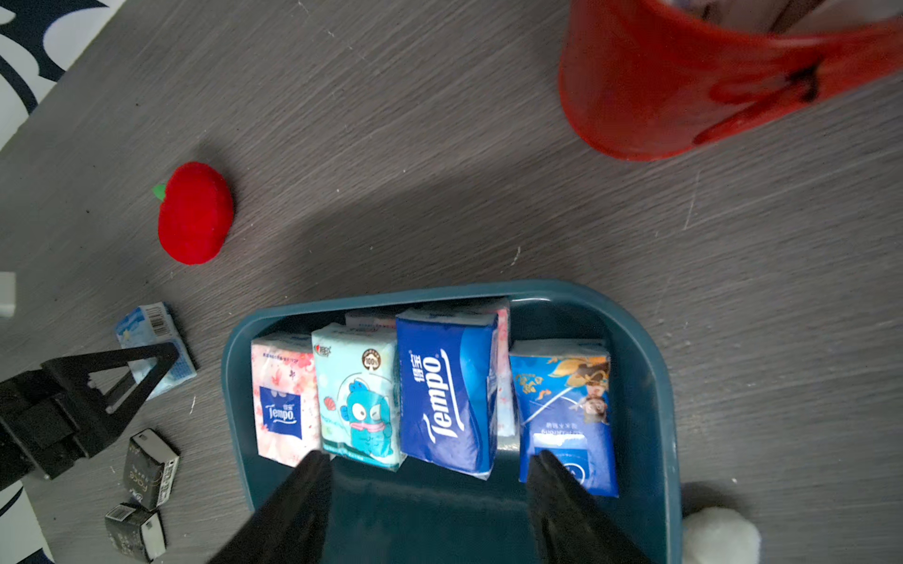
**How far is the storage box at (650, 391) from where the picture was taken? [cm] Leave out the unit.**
12.8

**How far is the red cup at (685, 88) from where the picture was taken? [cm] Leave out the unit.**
9.2

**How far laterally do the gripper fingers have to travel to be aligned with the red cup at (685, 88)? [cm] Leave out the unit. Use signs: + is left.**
-7.1

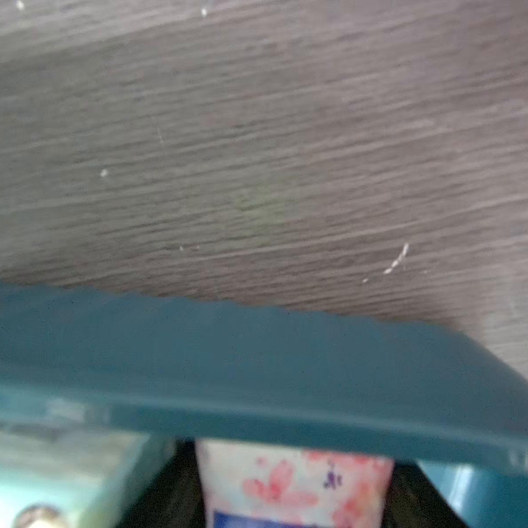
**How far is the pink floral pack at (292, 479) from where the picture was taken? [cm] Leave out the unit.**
6.1

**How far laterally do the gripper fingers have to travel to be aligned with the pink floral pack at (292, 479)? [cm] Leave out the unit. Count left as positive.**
+0.2

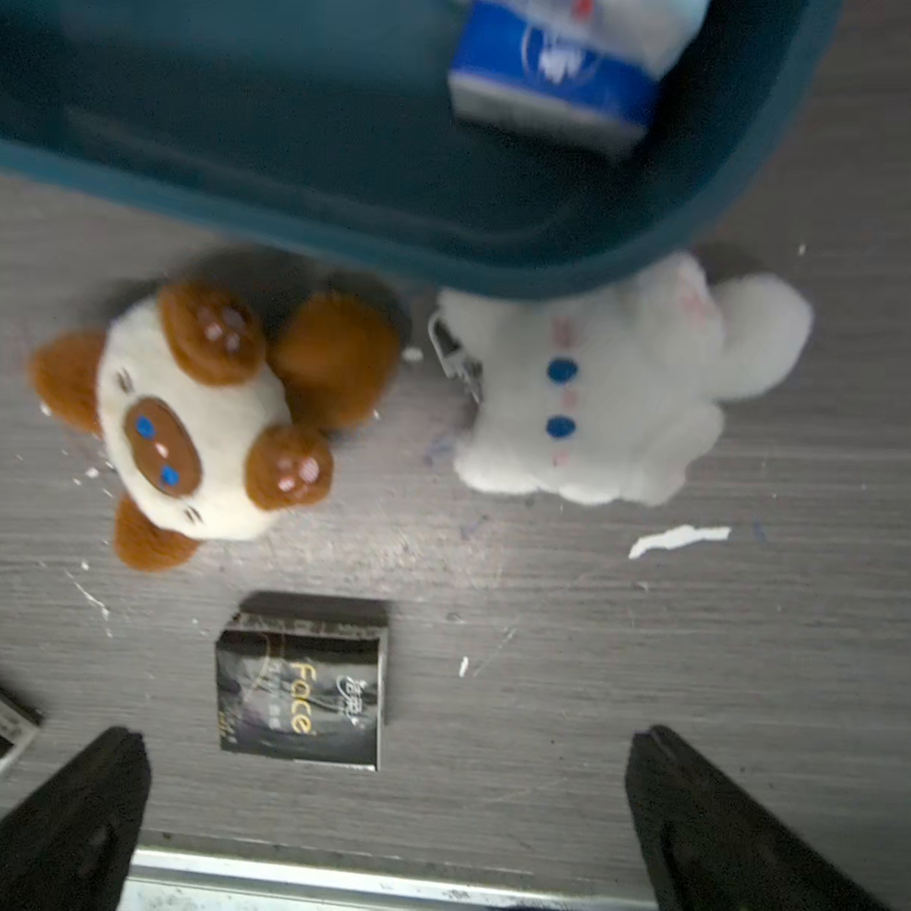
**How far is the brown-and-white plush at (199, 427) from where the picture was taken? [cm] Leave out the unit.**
15.2

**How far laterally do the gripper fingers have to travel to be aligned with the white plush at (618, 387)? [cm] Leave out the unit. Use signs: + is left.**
-5.3

